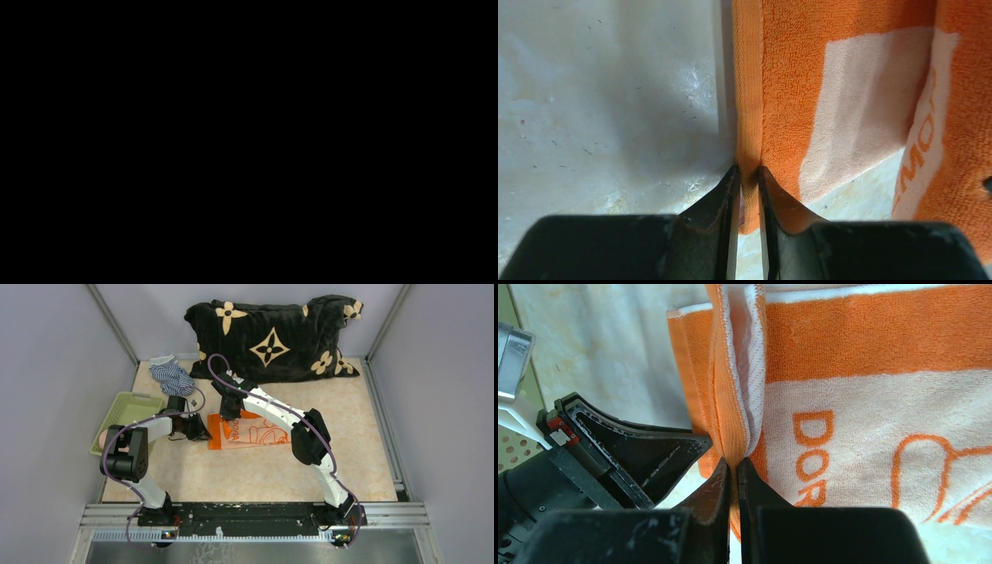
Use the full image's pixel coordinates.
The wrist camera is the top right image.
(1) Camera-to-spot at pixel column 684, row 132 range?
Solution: approx. 0.12 m
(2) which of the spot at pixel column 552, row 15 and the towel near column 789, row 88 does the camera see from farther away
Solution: the towel near column 789, row 88
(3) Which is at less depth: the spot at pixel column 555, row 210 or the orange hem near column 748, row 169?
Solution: the spot at pixel column 555, row 210
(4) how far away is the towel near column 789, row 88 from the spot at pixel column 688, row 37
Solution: approx. 0.06 m
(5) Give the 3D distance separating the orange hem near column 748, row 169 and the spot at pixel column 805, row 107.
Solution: approx. 0.05 m
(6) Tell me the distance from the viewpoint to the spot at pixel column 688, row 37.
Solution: approx. 0.10 m
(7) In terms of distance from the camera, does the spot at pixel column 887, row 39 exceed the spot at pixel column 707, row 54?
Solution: yes
